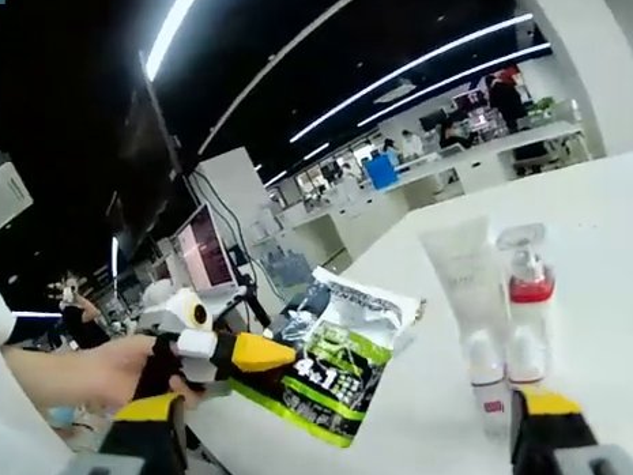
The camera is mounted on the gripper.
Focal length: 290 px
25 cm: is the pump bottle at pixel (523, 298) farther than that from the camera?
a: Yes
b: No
b: No
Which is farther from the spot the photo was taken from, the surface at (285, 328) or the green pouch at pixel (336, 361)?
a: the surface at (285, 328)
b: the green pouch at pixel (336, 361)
a: the surface at (285, 328)
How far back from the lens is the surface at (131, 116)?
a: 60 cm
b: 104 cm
a: 60 cm
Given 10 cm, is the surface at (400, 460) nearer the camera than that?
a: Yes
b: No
b: No
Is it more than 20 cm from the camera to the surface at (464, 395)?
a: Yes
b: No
a: Yes
